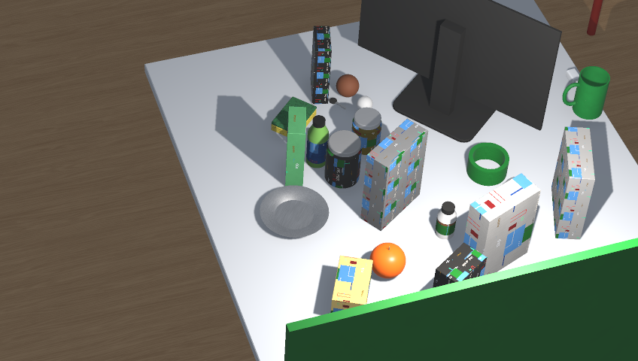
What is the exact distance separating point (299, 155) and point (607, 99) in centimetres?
165.3

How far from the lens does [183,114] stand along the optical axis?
13.109ft

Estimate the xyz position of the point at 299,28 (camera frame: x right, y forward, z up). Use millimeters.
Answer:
(-64, 5273, 487)

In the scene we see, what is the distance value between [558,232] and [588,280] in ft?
1.440

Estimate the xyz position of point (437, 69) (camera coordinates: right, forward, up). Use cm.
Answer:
(28.3, 393.8, 26.5)

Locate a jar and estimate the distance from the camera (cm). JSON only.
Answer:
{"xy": [343, 159], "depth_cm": 377.8}

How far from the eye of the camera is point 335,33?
4215mm

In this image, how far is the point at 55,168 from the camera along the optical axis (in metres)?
4.821

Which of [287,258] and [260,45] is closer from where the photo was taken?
[287,258]

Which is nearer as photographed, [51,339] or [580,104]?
[580,104]

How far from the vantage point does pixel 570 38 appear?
208.60 inches

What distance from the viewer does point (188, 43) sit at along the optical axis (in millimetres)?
5203

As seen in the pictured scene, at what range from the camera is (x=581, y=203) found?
369.2cm

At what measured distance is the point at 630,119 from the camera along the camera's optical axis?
5.063m

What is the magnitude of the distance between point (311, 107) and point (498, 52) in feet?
1.579

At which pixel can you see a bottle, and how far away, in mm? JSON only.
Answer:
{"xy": [446, 221], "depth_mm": 3720}

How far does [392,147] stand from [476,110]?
45.4 cm

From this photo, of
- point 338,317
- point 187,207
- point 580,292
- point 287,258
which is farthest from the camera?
point 187,207

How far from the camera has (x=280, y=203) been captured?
3.811 metres
